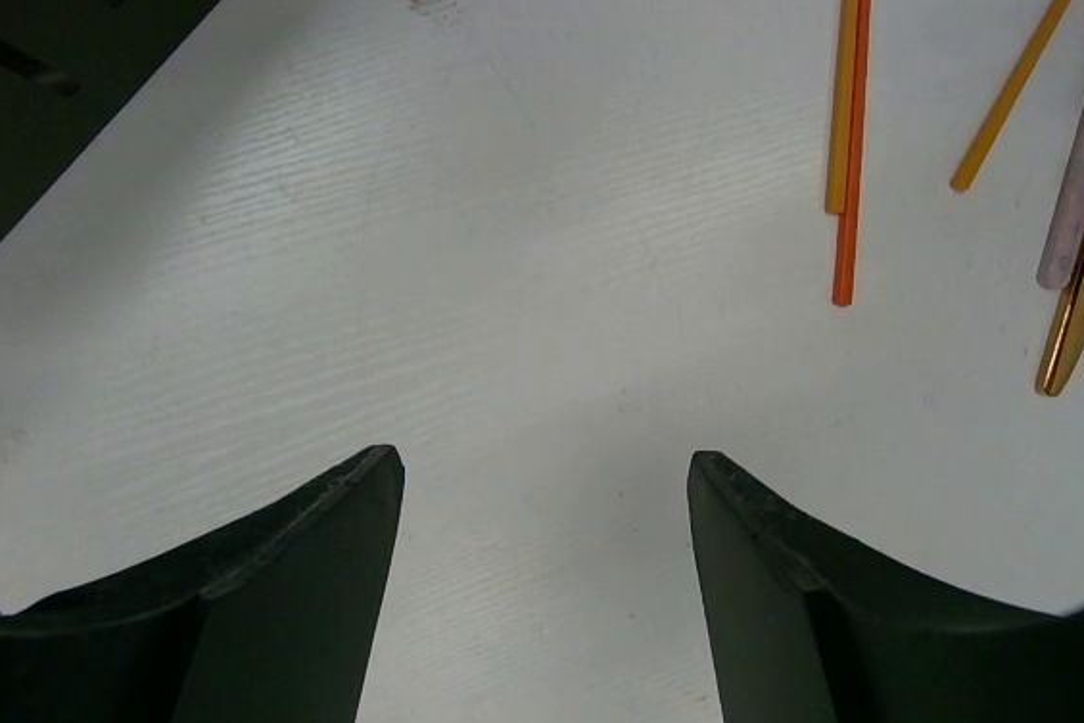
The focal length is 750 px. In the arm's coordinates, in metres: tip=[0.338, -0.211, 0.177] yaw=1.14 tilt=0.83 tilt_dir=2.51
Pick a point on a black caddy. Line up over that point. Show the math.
Black caddy: pixel (81, 22)
Going straight down, the gripper lands at: (475, 393)
Offset right in the image ≈ -0.117 m
Offset up in the image ≈ 0.113 m
Image right, in the arm's axes = (cos(yaw), sin(yaw)) = (cos(1.14), sin(1.14)) = (0.418, 0.909)
Image up, in the arm's axes = (-sin(yaw), cos(yaw)) = (-0.909, 0.418)
Move = offset right * image right + offset up * image up = -0.117 * (0.418, 0.909) + 0.113 * (-0.909, 0.418) = (-0.152, -0.059) m
Target = tip + move = (0.338, -0.211) + (-0.152, -0.059) = (0.186, -0.270) m
Distance to move = sqrt((-0.152)^2 + (-0.059)^2) = 0.163 m
Lined up to begin with (within 0.02 m)? 0.163 >= 0.02, so no
